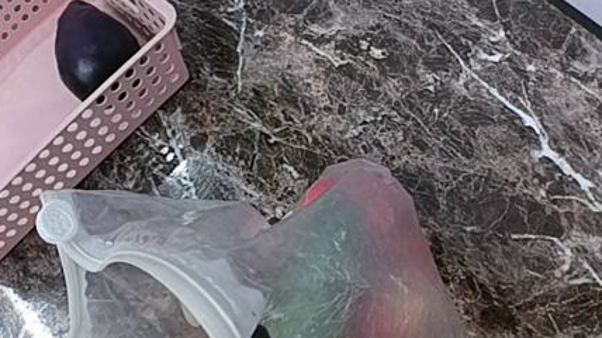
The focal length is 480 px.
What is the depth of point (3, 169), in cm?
41.7
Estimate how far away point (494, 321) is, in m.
0.289
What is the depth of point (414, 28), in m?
0.416
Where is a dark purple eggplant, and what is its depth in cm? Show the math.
Position in the image: (93, 44)
Edges: (58, 69), (112, 18)
Span in the image = √((112 − 58)² + (69 − 18)²) = 74 px
Physical span ≈ 6.4 cm
Distance = focal length × physical span / span in the image = 480 × 6.4 / 74 = 41.5 cm
